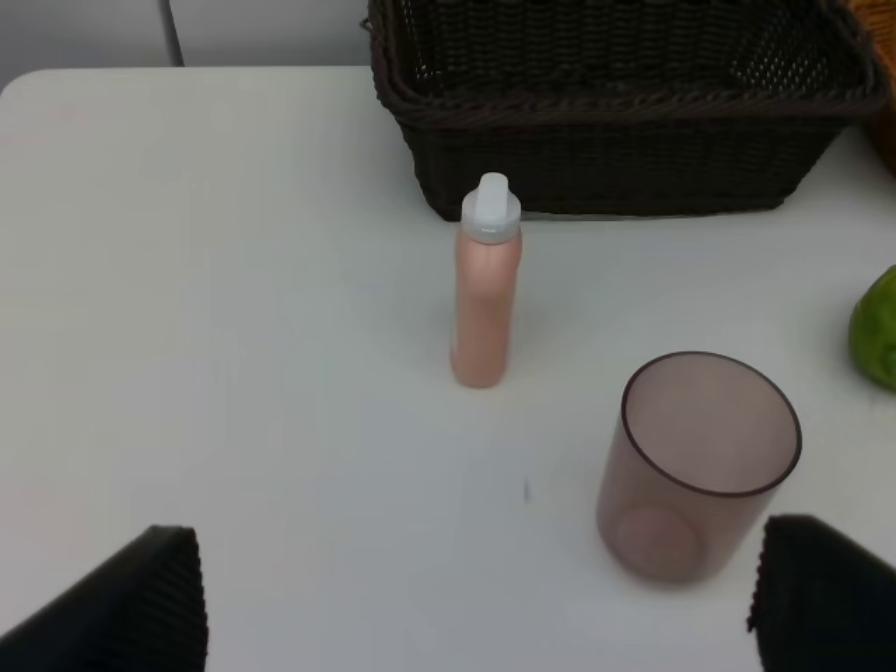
Width-wise, the pink white-capped bottle at (486,284) comes in at 30 millimeters.
From the camera's viewpoint, the farther of the pink white-capped bottle at (486,284) and the dark brown basket at (616,140) is the dark brown basket.
The camera is separated from the mauve cup at (696,466) by 401 millimeters.
